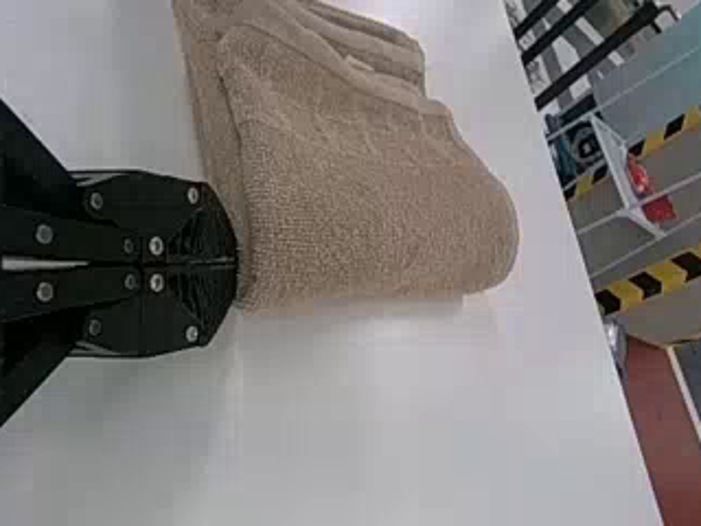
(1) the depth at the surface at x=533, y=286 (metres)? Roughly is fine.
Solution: Around 0.37m.
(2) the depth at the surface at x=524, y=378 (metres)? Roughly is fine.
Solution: Around 0.31m.
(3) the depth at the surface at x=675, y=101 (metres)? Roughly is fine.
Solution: Around 2.03m.
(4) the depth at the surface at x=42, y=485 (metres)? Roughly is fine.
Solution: Around 0.16m.
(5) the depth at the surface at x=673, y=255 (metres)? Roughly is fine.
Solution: Around 1.83m.
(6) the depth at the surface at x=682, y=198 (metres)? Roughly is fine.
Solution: Around 1.87m.
